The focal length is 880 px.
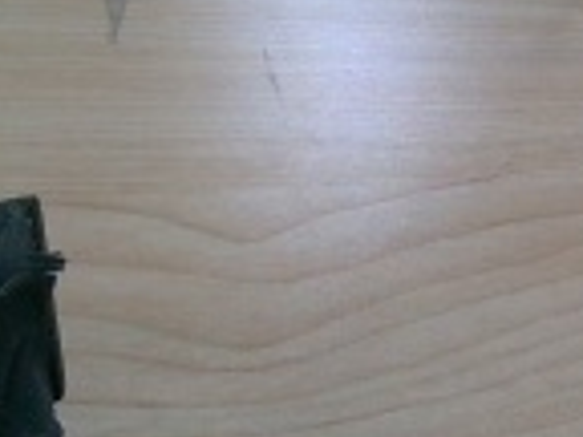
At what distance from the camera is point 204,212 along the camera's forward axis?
173mm

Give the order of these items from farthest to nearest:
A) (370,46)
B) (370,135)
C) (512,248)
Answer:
(370,46), (370,135), (512,248)

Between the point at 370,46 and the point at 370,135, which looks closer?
the point at 370,135

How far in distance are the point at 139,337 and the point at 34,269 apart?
68mm

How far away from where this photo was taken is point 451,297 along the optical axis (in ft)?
0.54

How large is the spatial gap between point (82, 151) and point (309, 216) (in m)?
0.05

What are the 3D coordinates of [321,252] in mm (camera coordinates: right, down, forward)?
(6, 7, 168)

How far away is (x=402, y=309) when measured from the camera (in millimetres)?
160

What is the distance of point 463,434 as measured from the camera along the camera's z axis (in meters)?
0.14

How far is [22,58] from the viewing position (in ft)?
0.66

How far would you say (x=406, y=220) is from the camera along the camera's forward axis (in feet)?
0.58

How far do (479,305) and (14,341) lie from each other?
0.10 meters

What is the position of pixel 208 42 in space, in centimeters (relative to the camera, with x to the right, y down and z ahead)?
(-1.9, -4.2, 21.5)

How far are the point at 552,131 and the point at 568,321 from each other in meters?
0.06

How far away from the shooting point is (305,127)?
0.20 m

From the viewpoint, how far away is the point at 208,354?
0.15 metres

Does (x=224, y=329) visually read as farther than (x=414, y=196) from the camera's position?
No

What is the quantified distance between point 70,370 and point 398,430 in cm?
5.3

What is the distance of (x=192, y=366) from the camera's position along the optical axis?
14.7cm

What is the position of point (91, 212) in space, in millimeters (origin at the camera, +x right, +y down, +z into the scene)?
(-37, -1, 170)

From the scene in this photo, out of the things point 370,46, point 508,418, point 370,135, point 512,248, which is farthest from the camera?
point 370,46

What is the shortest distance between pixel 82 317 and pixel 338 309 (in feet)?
0.14

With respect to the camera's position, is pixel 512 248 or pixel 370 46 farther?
pixel 370 46
